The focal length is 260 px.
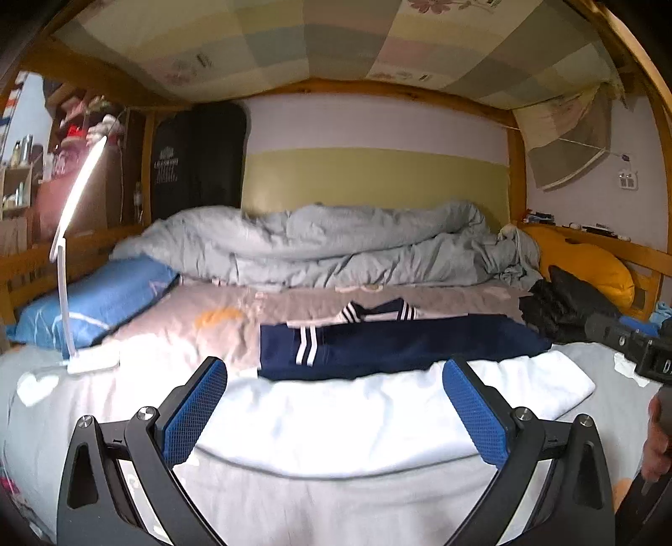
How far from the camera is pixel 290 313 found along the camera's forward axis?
26.42 inches

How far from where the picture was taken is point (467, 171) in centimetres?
116.3

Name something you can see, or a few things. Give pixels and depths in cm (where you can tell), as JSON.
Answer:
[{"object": "blue pillow", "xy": [97, 303]}, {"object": "white sheet", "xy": [336, 416], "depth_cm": 28.5}, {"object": "crumpled grey duvet", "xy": [336, 248], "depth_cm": 82.8}, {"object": "lit white lamp", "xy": [76, 193]}]

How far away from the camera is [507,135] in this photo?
109.9cm

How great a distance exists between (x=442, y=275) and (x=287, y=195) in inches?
30.22

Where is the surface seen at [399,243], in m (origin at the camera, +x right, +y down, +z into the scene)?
(0.222, -0.138, 0.878)

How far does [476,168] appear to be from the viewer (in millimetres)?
1159

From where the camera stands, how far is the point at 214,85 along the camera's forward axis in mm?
731

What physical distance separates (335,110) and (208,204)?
757 mm

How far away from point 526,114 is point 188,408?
64.28 inches

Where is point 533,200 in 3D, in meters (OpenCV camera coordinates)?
(1.129, -0.476, 1.101)

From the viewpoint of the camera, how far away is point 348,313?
0.622 m

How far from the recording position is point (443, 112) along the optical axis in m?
1.069

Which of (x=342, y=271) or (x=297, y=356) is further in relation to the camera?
(x=342, y=271)

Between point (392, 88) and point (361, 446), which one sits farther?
point (392, 88)

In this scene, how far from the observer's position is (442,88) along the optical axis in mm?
871

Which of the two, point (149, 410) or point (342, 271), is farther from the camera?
point (342, 271)

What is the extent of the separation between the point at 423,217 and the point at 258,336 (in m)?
0.738
